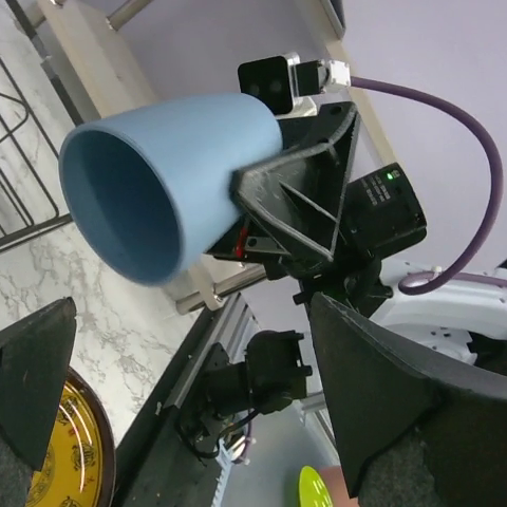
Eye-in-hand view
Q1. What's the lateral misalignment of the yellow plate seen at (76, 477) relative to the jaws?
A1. 9.3 cm to the left

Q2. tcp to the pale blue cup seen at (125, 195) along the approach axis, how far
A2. 7.7 cm

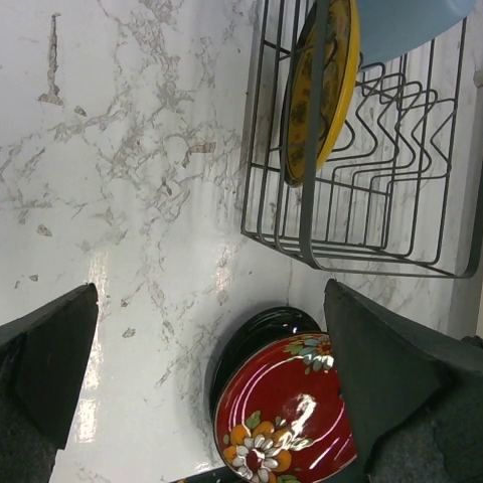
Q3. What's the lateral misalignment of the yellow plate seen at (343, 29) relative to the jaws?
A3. 8.3 cm to the right

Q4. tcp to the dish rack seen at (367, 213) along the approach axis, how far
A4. 24.4 cm

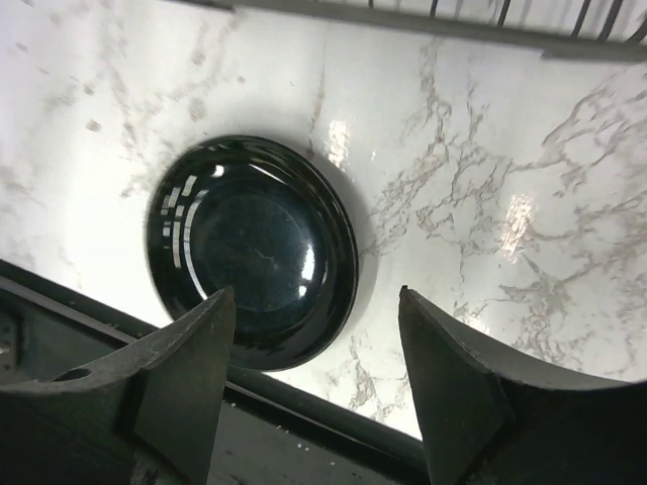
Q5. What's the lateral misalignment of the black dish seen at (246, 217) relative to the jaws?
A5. 4.5 cm to the left

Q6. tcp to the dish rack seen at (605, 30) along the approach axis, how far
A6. 10.5 cm

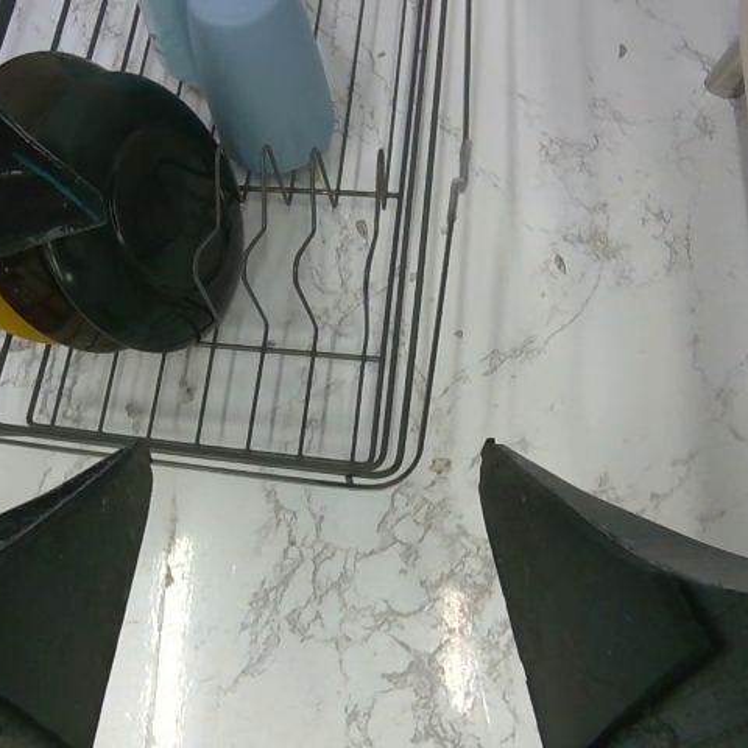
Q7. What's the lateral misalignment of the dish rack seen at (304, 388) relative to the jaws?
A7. 0.7 cm to the left

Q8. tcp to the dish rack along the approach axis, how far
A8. 15.7 cm

